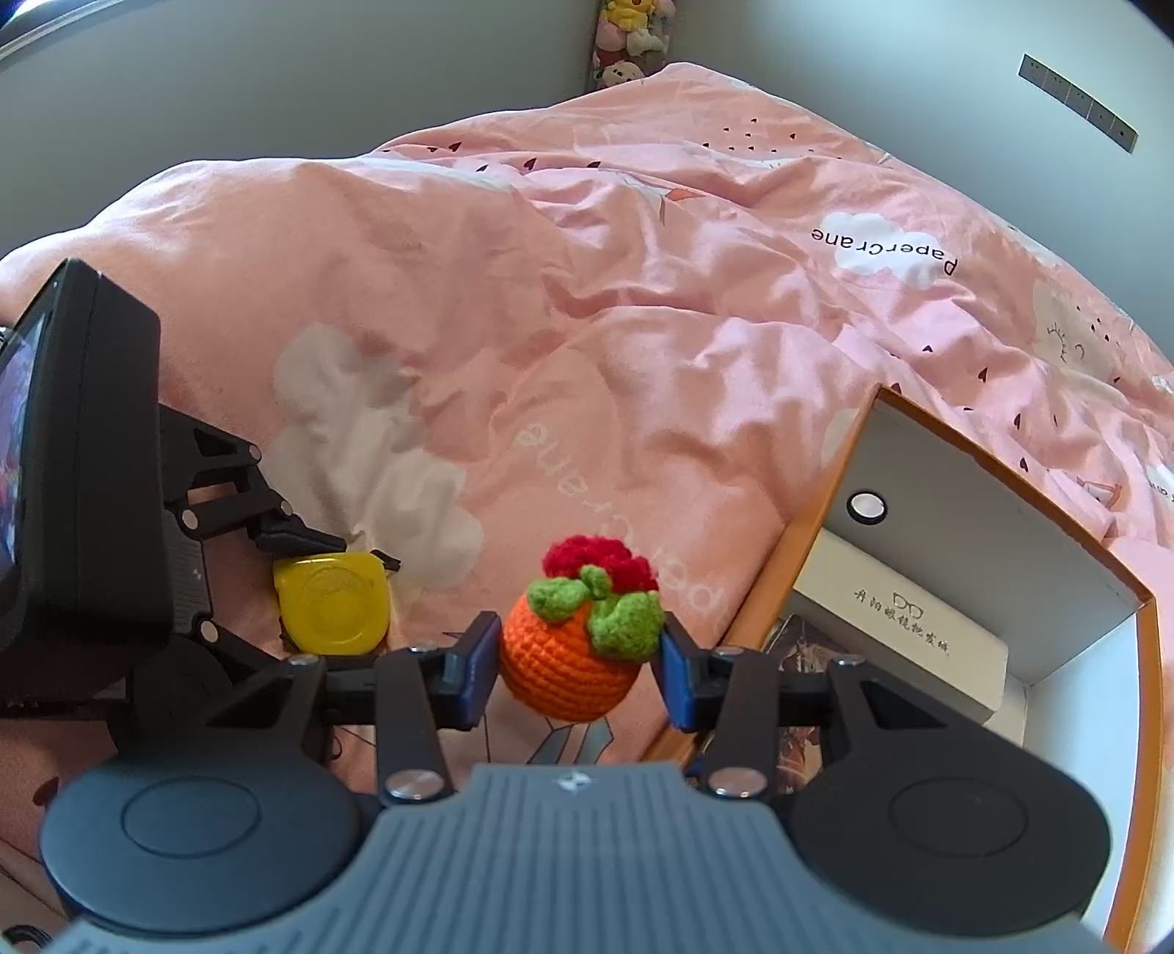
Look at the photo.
1. the plush toy @ x=580, y=634 how wide
Answer in inches.
Approximately 1.3 inches
